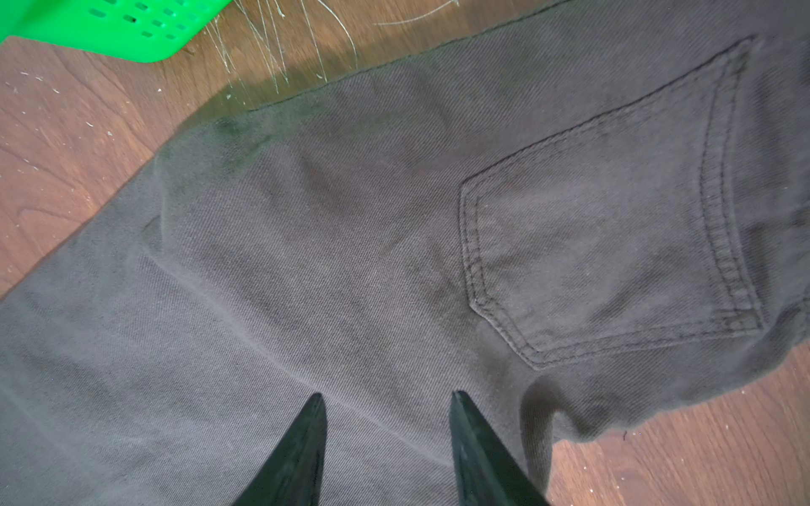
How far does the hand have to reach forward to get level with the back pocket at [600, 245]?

Roughly 7.4 centimetres.

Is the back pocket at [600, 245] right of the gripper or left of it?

Right.

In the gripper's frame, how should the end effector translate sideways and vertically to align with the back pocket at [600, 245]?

10.7 centimetres right, 2.3 centimetres up.

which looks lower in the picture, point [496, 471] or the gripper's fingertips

Point [496, 471].

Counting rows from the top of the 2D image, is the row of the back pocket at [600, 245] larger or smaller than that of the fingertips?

Smaller.

